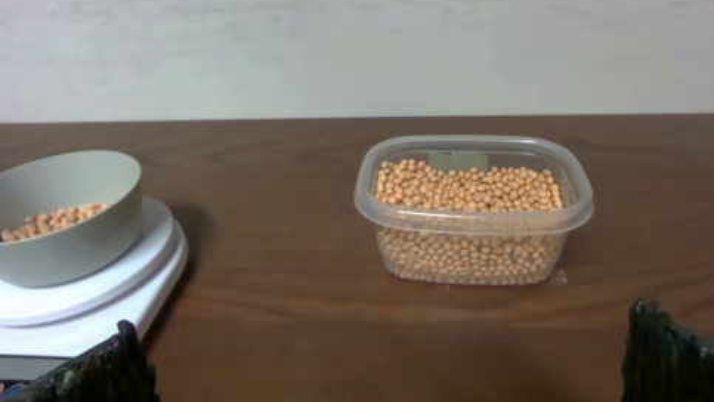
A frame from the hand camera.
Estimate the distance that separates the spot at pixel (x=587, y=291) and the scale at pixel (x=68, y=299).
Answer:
13.7 in
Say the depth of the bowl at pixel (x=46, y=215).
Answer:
14.6 in
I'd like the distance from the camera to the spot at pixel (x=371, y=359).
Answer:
11.8 in
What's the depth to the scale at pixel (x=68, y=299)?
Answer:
12.3 in
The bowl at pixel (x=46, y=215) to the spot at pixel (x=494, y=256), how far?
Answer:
13.1 in
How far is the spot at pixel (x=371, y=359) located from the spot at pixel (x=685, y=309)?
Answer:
8.4 in
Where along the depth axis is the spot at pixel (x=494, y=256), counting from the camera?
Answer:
12.6 in
